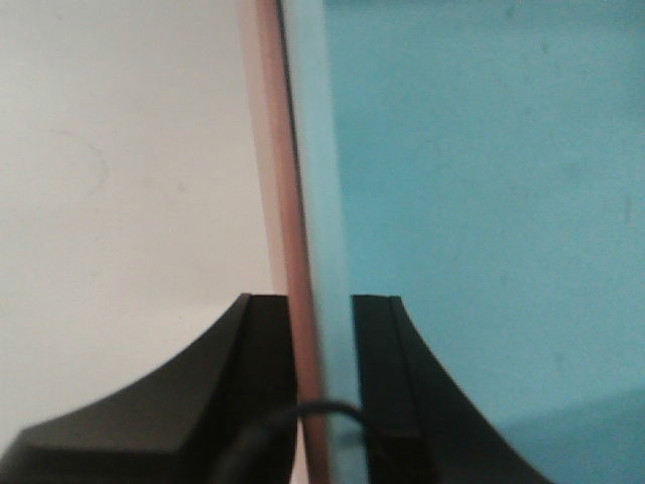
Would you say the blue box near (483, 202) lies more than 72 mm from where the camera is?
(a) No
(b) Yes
b
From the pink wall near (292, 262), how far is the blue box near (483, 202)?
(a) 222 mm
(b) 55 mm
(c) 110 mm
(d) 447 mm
c
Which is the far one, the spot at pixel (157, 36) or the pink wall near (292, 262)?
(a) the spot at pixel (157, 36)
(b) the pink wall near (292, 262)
a
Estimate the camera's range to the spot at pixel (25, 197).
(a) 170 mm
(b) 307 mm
b
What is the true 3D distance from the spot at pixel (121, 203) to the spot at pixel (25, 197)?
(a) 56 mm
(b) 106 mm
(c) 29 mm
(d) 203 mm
a
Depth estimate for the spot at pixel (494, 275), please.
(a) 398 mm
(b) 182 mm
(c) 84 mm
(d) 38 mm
b
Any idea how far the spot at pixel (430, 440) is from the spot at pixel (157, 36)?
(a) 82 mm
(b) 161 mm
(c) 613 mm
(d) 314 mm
d
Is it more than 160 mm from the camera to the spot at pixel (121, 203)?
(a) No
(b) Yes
b
